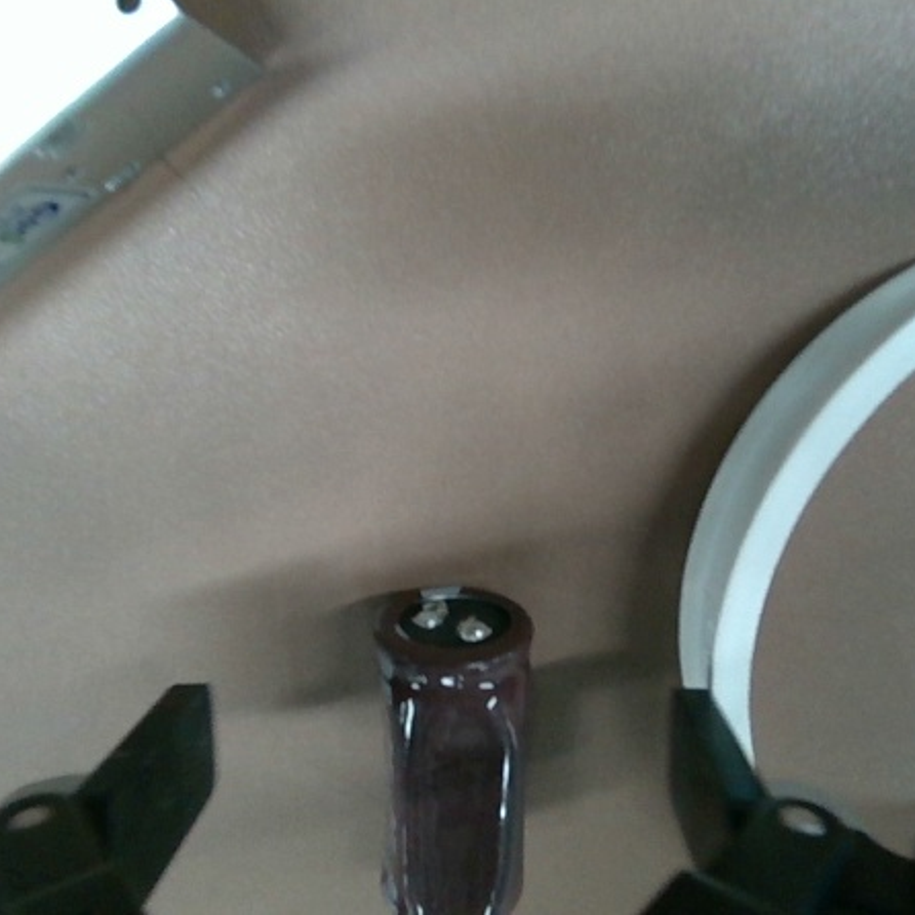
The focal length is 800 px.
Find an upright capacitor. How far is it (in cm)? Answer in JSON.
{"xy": [454, 741], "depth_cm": 14.3}
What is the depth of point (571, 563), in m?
0.162
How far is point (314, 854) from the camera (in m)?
0.180
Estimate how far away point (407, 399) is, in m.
0.153
